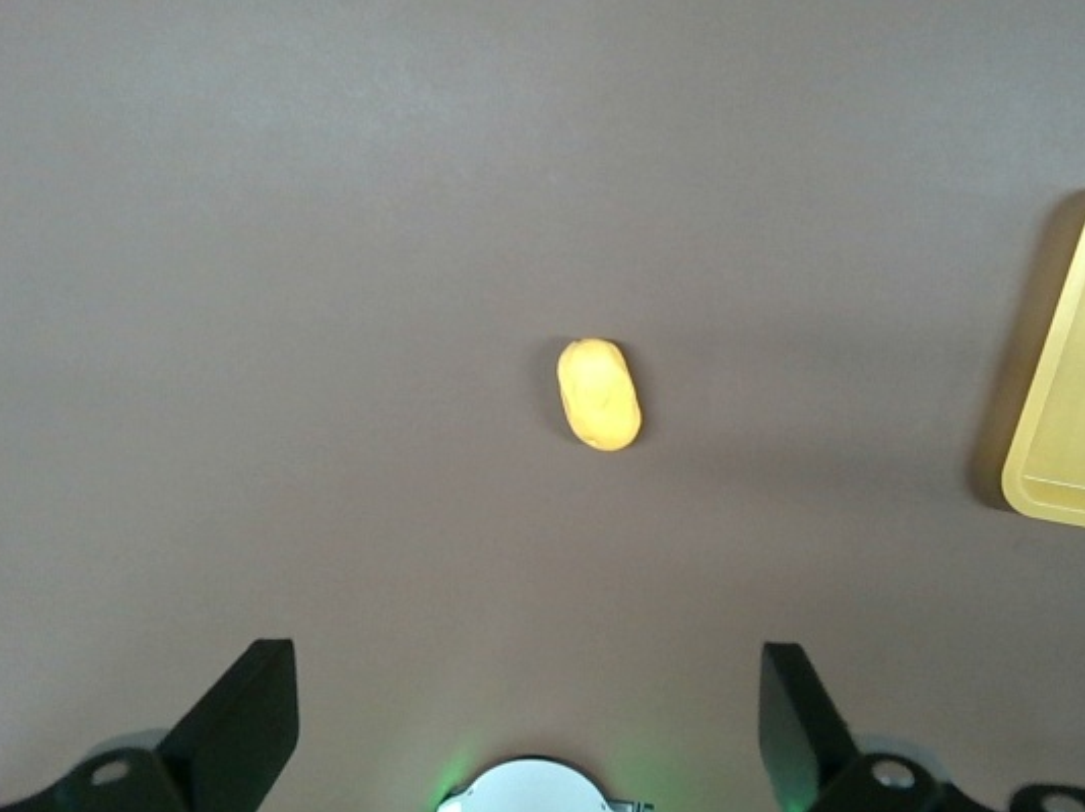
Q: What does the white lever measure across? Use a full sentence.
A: This image doesn't seem to have a white lever in it.
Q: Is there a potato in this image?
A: Yes
